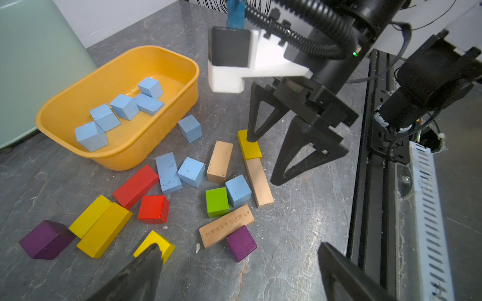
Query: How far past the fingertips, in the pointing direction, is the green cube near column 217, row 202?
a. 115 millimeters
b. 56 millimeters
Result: a
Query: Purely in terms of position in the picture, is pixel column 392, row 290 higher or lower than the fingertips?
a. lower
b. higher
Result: a
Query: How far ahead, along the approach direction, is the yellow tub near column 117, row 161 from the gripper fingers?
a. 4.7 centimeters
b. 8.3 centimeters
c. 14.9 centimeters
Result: c
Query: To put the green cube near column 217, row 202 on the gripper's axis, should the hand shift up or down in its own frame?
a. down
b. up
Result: a
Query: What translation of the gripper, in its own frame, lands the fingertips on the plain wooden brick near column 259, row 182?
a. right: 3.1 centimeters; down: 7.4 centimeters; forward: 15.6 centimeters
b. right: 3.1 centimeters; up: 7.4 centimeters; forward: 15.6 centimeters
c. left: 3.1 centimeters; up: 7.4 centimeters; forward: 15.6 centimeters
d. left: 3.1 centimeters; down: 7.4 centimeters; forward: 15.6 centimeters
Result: a
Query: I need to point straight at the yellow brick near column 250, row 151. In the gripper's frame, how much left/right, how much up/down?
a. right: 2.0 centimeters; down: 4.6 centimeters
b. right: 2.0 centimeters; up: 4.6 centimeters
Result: a
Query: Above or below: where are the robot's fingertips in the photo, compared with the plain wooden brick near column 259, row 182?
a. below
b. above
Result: a
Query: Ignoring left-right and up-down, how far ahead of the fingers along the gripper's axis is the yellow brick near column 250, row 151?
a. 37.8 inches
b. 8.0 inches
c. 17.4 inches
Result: b
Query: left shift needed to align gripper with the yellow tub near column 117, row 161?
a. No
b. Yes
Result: b
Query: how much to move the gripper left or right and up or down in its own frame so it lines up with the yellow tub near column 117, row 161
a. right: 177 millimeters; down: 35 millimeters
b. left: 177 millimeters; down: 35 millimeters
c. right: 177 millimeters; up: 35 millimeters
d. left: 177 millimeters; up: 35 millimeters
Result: b
